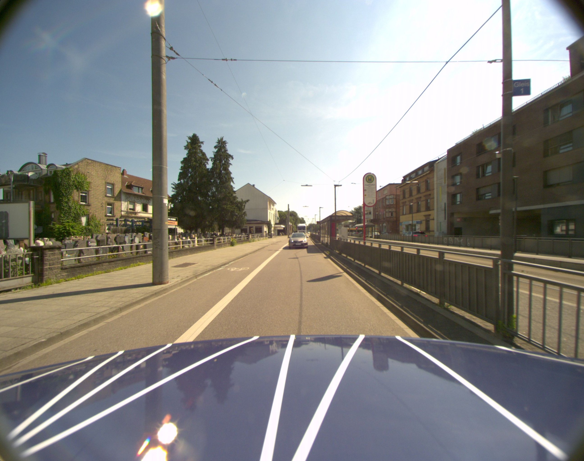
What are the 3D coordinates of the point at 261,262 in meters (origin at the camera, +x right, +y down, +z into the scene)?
(-1.74, 1.62, 11.13)

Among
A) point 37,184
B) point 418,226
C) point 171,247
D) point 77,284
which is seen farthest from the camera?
point 418,226

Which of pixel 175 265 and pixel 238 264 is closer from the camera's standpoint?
pixel 175 265

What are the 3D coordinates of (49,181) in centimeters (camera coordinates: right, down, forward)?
(-3088, -650, 2595)

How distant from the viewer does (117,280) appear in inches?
260

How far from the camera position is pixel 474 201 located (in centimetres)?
2744

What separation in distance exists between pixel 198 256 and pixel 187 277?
6103mm

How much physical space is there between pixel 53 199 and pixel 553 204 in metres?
54.9

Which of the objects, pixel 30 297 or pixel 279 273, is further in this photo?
pixel 279 273

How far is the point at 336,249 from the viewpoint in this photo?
1322 cm

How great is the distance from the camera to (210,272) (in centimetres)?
826

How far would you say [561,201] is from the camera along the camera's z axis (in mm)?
18133

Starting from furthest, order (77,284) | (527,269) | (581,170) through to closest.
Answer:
1. (581,170)
2. (527,269)
3. (77,284)

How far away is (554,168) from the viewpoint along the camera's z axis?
1868cm

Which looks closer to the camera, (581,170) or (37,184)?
(581,170)

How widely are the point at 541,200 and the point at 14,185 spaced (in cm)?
6265

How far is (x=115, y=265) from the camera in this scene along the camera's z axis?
741 cm

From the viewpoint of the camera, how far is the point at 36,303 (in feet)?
14.8

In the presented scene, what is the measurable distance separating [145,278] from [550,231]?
31.2 meters

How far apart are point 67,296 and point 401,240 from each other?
30636 millimetres

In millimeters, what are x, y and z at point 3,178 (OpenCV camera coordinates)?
(-36327, -6808, 25695)

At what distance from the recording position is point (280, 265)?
9.95m

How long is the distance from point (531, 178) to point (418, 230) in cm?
2157
